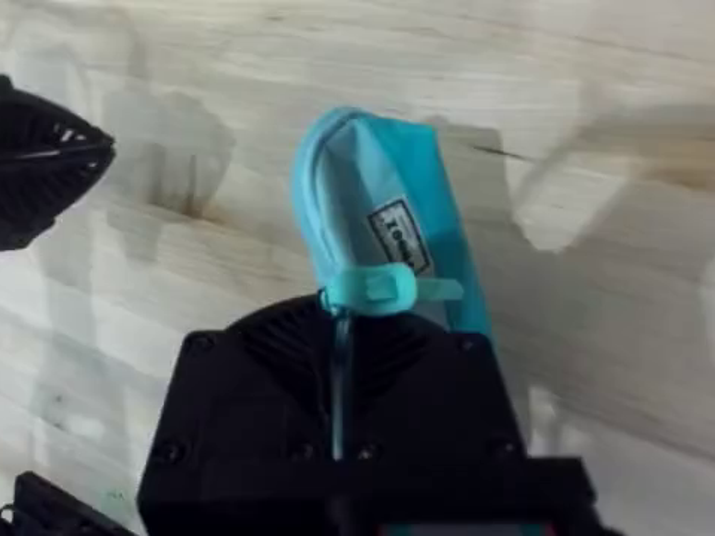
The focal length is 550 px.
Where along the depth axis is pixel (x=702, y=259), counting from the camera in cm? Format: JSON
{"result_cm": 28.7}
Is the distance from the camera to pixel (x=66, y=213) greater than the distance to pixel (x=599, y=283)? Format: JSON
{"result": true}
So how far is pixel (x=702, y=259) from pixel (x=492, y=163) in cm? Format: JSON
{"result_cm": 11.8}
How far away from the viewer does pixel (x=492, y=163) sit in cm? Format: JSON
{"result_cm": 31.8}
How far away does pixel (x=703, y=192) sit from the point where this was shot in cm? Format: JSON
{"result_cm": 28.3}
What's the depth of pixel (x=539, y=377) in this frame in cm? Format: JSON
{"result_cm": 32.5}
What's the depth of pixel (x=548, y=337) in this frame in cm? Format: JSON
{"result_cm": 32.0}
